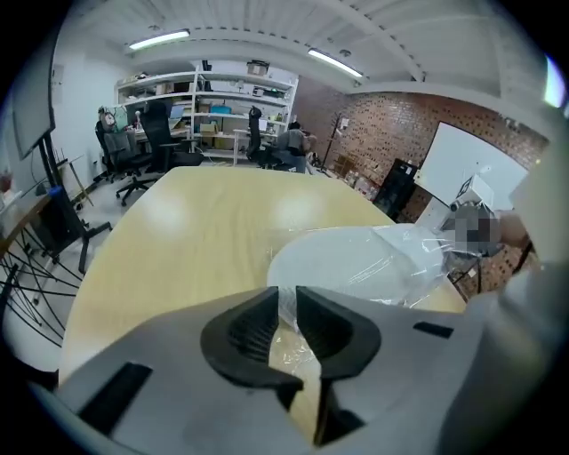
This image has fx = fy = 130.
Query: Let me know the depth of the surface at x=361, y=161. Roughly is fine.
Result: 2777 millimeters
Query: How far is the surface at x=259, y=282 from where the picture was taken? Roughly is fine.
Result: 130 millimeters
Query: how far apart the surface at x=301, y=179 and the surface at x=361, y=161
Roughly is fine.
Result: 3235 millimeters
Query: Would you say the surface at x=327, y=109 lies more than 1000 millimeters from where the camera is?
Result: yes
